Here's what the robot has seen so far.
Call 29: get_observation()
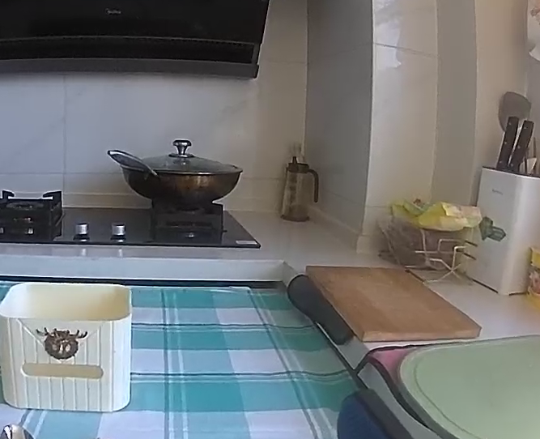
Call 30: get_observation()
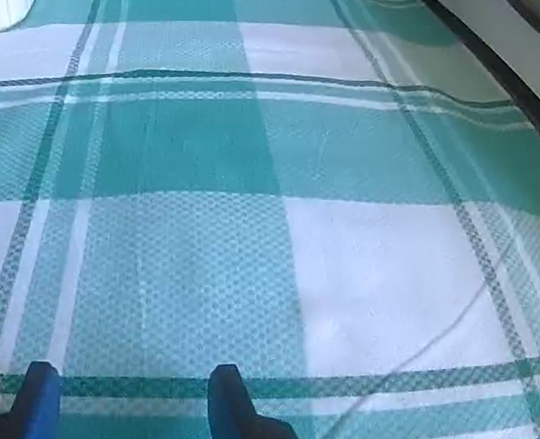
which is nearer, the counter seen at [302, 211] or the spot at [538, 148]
The counter seen at [302, 211].
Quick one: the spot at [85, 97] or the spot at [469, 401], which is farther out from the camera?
The spot at [85, 97].
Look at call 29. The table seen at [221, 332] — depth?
0.822 m.
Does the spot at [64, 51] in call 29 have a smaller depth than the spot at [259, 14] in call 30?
No.
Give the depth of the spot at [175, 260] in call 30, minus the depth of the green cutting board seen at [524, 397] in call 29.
-0.368 m.
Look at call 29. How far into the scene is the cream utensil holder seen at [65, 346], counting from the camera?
0.513 m.
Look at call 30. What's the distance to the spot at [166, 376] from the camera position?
0.135 m.
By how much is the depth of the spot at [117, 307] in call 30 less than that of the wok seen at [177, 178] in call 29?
1.013 m.
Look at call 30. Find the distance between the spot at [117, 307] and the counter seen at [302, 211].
0.079 m.
